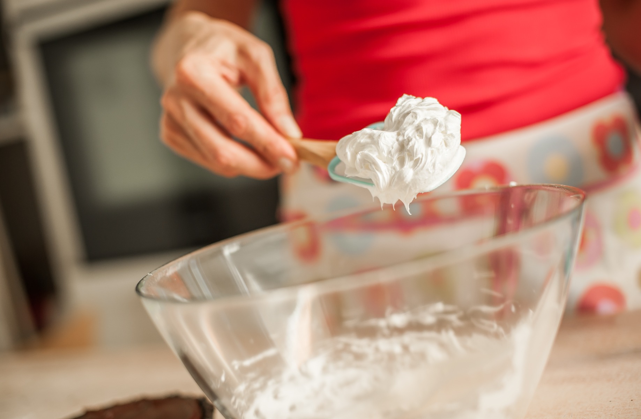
distance from camera to the glass bowl rim (cm) = 36.7
the white whipped cream at (406, 149) max extent (cm) = 7.2
the teal spoon head len (cm) = 8.2
the glass bowl rim end-to-end length (cm) = 21.4
